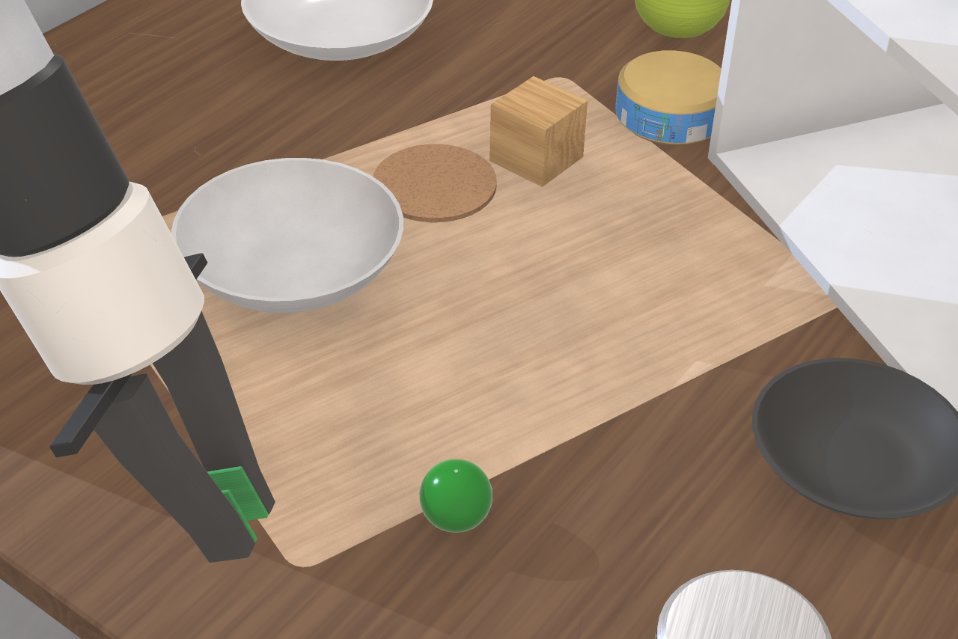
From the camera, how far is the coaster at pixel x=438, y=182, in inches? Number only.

38.8

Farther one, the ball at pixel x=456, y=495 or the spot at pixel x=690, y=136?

spot at pixel x=690, y=136

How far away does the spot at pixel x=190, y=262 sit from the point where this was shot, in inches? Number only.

24.0

